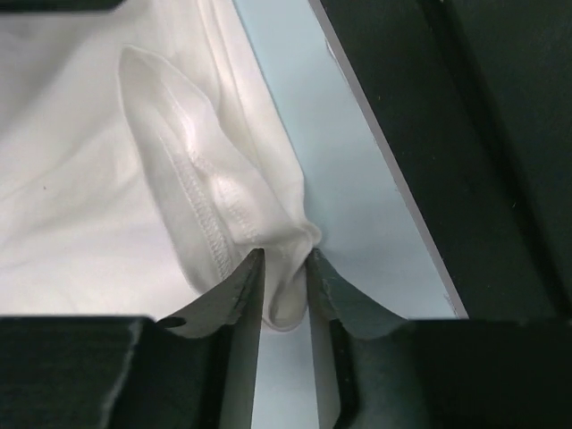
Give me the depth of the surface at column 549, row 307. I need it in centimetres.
Measured from the camera, the surface at column 549, row 307 is 12.2 centimetres away.
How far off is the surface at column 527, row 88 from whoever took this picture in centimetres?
By my estimate, the surface at column 527, row 88 is 10.0 centimetres from the camera.
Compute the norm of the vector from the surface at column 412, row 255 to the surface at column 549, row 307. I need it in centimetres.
The estimated distance from the surface at column 549, row 307 to the surface at column 412, row 255 is 4.9 centimetres.
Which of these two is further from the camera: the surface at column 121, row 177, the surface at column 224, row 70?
Between the surface at column 121, row 177 and the surface at column 224, row 70, the greater distance from the camera belongs to the surface at column 121, row 177.
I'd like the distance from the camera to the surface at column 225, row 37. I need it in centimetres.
In camera coordinates, the surface at column 225, row 37 has a depth of 13.2 centimetres.
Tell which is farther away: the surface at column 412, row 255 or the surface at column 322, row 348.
Of the surface at column 412, row 255 and the surface at column 322, row 348, the camera is farther from the surface at column 412, row 255.
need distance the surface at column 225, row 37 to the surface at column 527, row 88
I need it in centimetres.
The Euclidean distance from the surface at column 225, row 37 to the surface at column 527, row 88 measures 10.4 centimetres.
